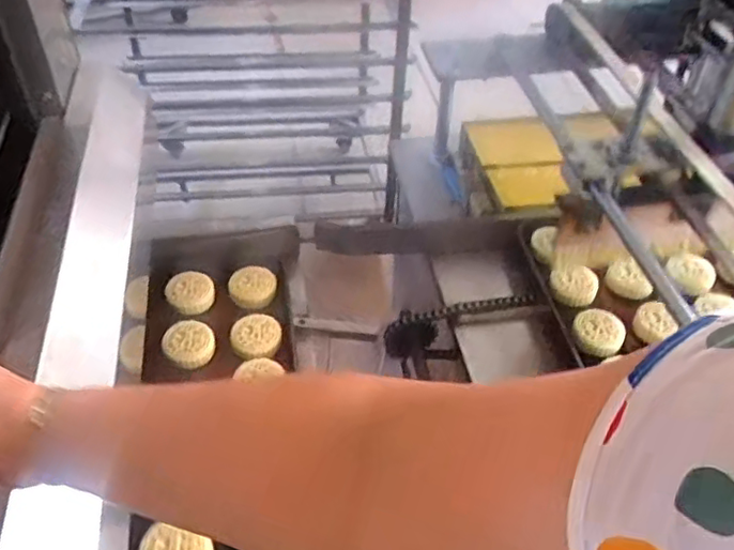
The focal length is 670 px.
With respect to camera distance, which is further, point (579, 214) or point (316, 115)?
point (316, 115)

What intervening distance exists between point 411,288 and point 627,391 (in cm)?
111.8

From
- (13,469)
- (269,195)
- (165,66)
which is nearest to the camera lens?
(13,469)

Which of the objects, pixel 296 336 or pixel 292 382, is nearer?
pixel 292 382

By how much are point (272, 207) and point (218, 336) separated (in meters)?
1.103

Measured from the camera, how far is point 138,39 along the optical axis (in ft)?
7.063

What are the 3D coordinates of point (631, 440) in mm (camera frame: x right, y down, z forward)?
(98, 61, 247)

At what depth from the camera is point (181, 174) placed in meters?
2.133

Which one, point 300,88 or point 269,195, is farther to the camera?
point 300,88

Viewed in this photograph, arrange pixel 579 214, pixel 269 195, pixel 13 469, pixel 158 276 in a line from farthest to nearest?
pixel 269 195 > pixel 158 276 > pixel 579 214 > pixel 13 469

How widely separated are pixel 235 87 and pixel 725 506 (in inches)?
87.06

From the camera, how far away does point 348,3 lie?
7.000 ft

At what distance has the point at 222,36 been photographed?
211.6cm

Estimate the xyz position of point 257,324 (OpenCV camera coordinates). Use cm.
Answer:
(-15.9, 7.2, 96.9)

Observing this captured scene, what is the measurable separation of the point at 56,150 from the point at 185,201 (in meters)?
1.099

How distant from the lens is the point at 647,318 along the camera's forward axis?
38.44 inches

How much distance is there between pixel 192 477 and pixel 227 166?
6.282ft

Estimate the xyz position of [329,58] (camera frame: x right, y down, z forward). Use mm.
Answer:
(-122, -693, 2136)

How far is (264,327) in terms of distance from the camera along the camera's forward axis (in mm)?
965

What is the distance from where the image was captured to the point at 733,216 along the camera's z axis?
94.6cm

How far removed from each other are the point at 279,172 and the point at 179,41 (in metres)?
0.520

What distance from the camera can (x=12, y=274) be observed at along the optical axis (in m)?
0.659

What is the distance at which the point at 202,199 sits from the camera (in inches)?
74.95
